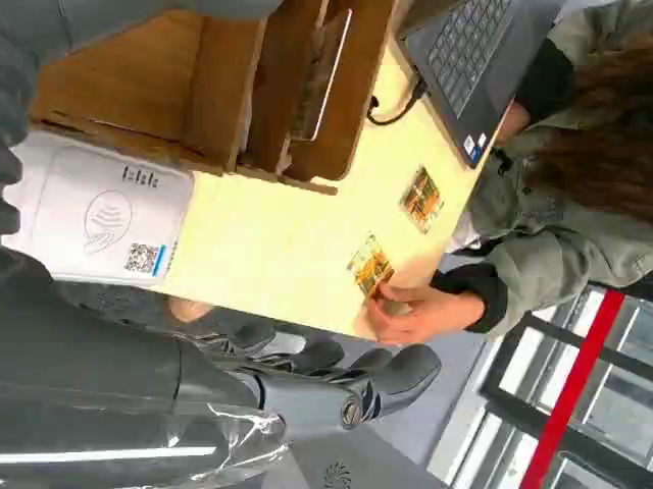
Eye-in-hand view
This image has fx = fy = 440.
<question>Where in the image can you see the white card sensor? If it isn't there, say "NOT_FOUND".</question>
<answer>x=100, y=218</answer>
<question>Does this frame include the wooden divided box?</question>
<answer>yes</answer>
